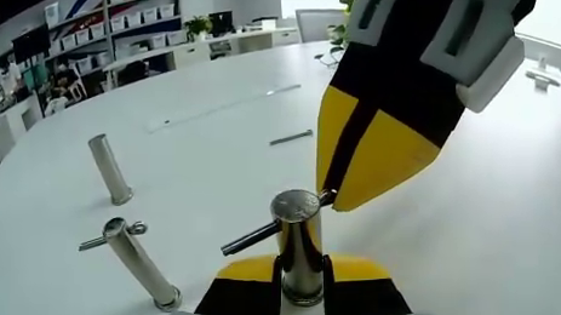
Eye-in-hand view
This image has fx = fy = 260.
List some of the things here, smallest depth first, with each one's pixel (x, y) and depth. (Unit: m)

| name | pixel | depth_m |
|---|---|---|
| gray office chair | [313, 24] | 1.543 |
| green potted plant | [198, 27] | 2.959 |
| black computer monitor | [222, 22] | 3.386 |
| white storage bin | [97, 30] | 3.496 |
| white storage bin | [84, 66] | 3.554 |
| white storage bin | [133, 18] | 3.869 |
| white storage bin | [150, 15] | 4.061 |
| white storage bin | [167, 10] | 4.239 |
| white storage bin | [158, 40] | 4.290 |
| white storage bin | [176, 38] | 4.446 |

